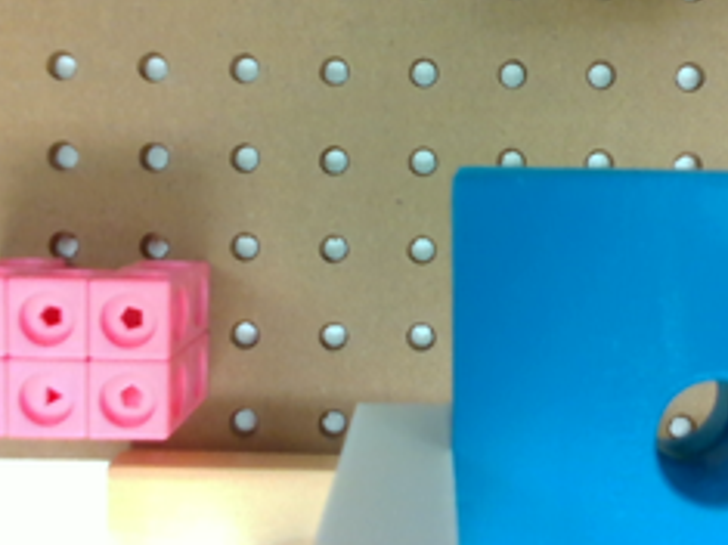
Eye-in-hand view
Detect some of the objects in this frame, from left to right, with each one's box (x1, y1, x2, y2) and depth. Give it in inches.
- pink cube: [6, 359, 87, 440]; 9.3 in
- pink cube: [6, 269, 93, 359]; 9.3 in
- pink cube: [90, 334, 208, 440]; 9.4 in
- pink cube: [90, 266, 204, 359]; 9.4 in
- pink cube: [121, 260, 211, 341]; 10.2 in

